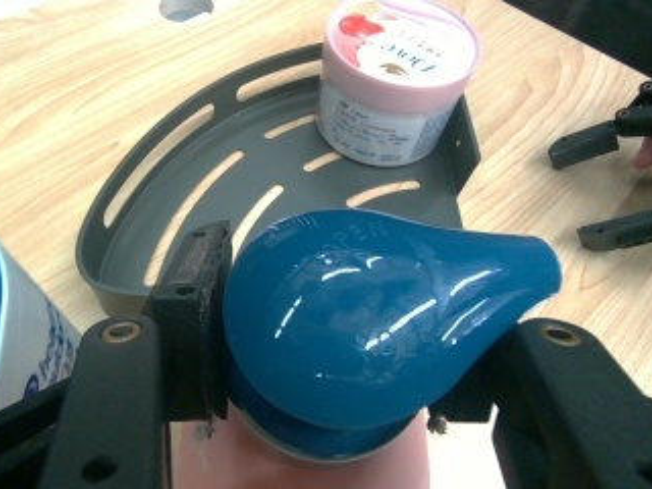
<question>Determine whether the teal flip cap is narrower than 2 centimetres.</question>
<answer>no</answer>
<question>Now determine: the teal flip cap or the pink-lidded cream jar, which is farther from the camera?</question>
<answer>the pink-lidded cream jar</answer>
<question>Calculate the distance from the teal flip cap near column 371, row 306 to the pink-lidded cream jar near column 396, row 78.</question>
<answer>around 22 centimetres</answer>
